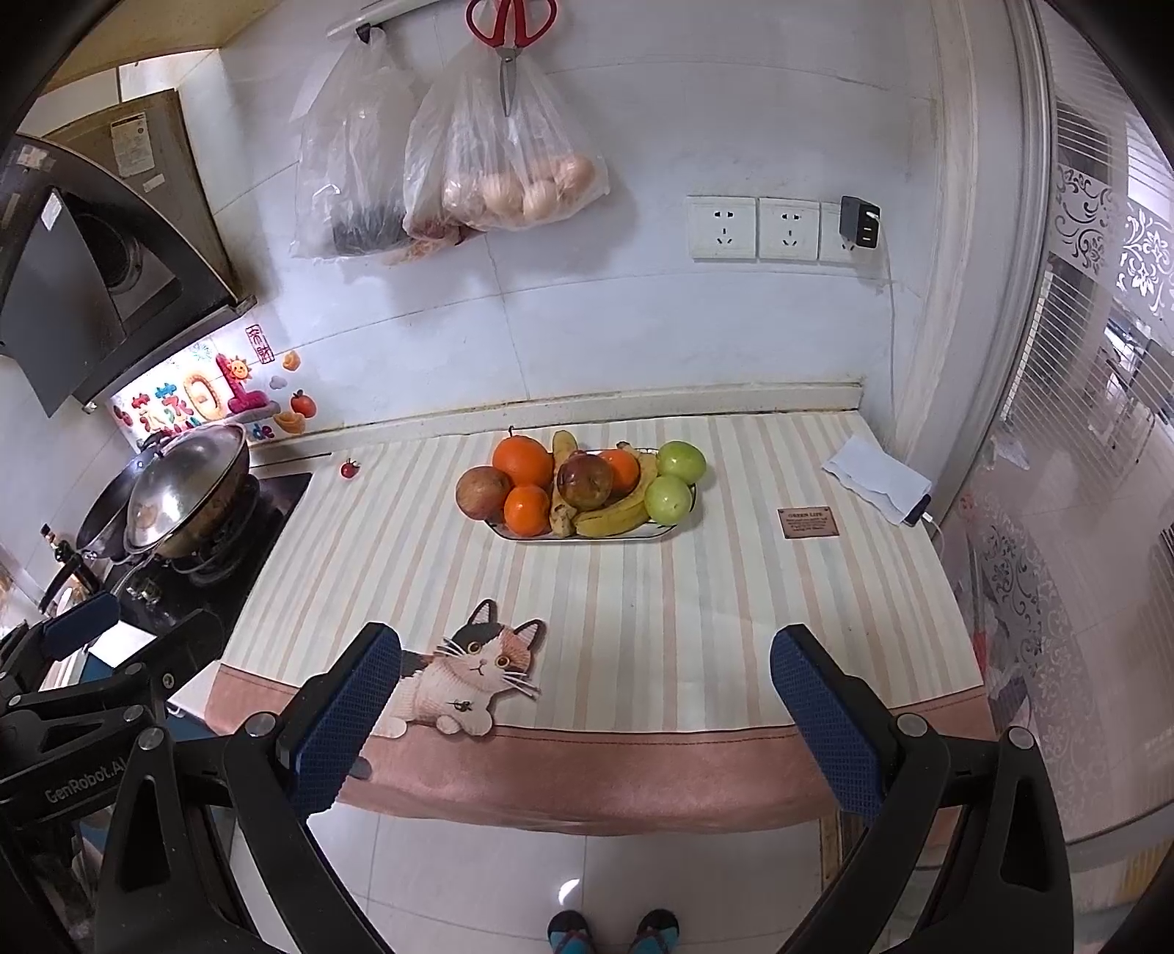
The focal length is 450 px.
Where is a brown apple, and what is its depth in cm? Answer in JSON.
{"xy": [481, 492], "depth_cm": 52.6}
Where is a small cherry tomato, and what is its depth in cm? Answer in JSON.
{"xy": [350, 470], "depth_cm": 72.6}
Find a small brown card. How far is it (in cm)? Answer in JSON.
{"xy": [807, 523], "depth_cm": 51.9}
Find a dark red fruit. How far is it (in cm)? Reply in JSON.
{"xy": [585, 481], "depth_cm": 50.5}
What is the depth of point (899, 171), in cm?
37.1
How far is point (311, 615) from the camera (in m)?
0.528
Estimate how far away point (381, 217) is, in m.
0.402
